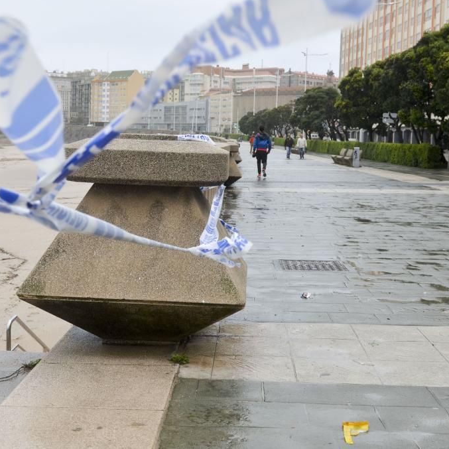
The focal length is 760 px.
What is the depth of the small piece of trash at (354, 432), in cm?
348.4
